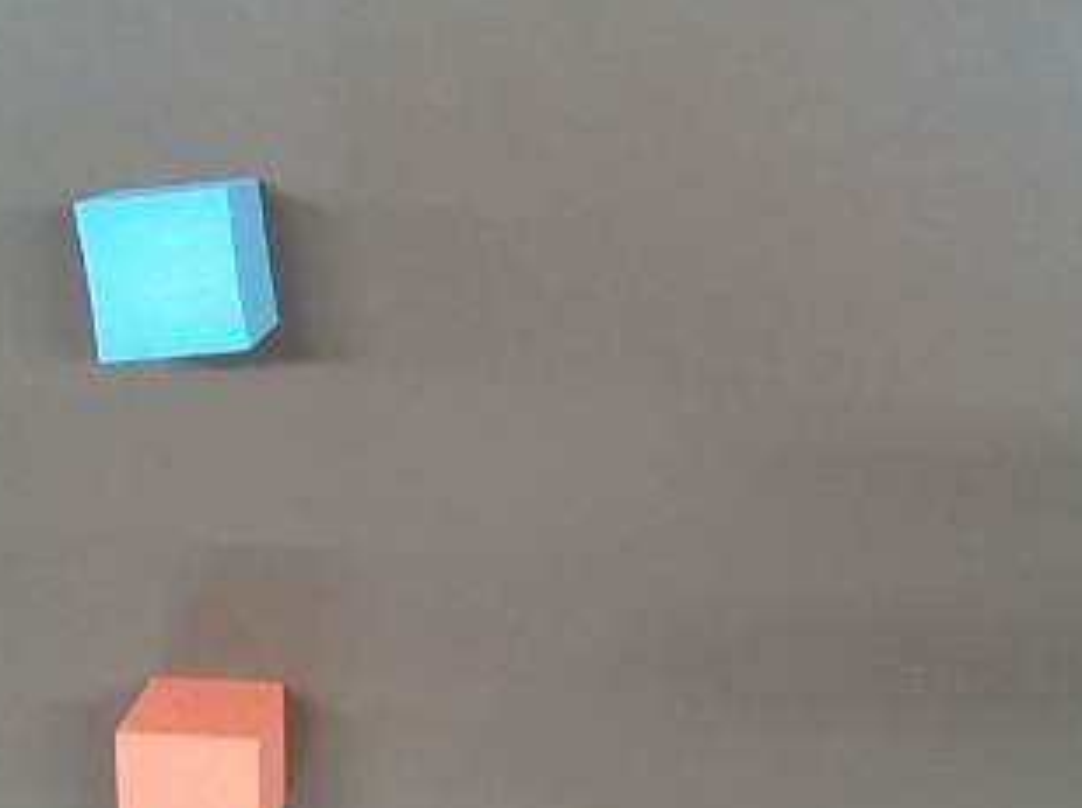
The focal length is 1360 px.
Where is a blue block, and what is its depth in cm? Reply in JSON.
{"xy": [180, 274], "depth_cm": 50.9}
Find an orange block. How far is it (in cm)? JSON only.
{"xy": [201, 739], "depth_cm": 56.3}
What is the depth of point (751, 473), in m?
0.60
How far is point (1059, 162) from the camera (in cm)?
56.7
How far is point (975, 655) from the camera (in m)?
0.63
